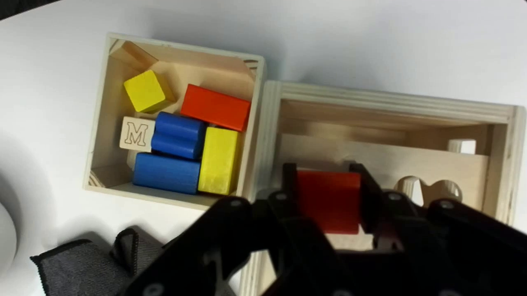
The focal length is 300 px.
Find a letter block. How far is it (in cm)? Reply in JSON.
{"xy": [138, 128], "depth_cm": 28.1}
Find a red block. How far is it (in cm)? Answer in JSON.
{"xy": [216, 108], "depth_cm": 27.7}
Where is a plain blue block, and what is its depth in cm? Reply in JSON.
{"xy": [163, 173], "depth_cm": 27.7}
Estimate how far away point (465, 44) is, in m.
0.30
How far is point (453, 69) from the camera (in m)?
0.30
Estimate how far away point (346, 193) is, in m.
0.14
